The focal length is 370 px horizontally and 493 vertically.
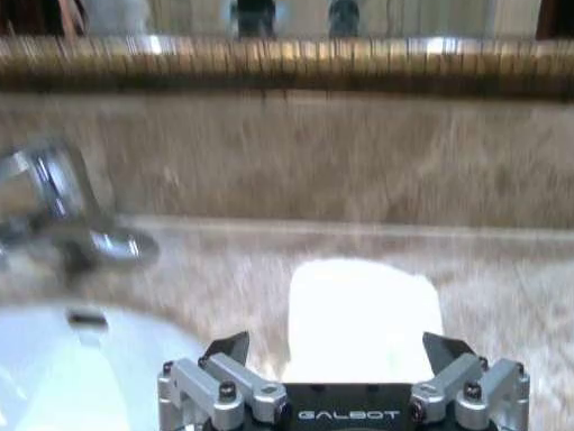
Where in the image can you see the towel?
(365, 304)

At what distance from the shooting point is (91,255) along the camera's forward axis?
42.4 centimetres

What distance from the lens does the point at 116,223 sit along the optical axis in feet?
1.468

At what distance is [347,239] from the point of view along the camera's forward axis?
1.468 feet

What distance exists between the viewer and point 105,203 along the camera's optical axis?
48.6cm

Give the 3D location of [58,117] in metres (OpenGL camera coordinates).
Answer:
(-0.268, 0.087, -0.452)

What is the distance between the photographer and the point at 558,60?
1.157 ft

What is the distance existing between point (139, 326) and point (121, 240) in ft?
0.287

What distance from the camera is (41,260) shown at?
1.512ft

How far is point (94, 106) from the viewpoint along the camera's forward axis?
1.455 feet

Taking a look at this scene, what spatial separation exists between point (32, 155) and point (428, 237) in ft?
1.406

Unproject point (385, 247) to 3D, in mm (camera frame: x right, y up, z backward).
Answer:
(124, -29, -441)

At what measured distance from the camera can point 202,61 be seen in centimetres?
40.4
